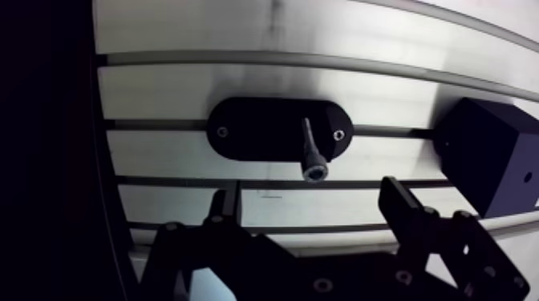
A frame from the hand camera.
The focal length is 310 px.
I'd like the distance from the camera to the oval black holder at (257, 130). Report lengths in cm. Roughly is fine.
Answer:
Roughly 20 cm.
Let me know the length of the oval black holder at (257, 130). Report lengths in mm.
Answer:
I make the oval black holder at (257, 130) about 103 mm.
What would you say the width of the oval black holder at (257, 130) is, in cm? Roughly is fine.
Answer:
Maybe 4 cm.
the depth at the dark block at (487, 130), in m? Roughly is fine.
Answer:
Around 0.18 m.
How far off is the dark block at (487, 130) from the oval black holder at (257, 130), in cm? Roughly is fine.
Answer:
Approximately 17 cm.
